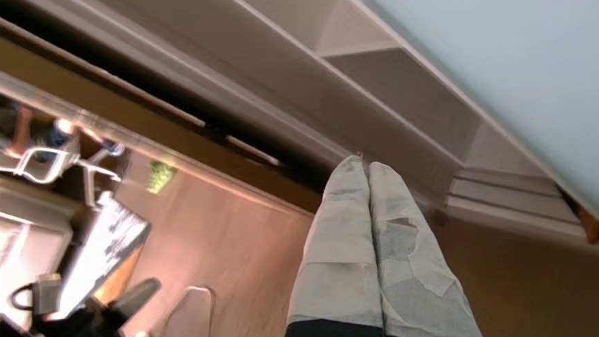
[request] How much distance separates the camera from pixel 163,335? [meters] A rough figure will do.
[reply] Around 2.01 m.
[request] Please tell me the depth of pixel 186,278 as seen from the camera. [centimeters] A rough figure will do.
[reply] Somewhere near 206 cm.
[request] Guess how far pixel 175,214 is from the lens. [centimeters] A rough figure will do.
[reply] Looks like 253 cm.
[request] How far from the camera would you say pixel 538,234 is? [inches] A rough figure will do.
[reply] Pixel 538,234 sits about 32 in away.
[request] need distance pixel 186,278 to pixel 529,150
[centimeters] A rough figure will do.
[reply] I'd say 184 cm.
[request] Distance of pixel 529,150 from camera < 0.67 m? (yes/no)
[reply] Yes.
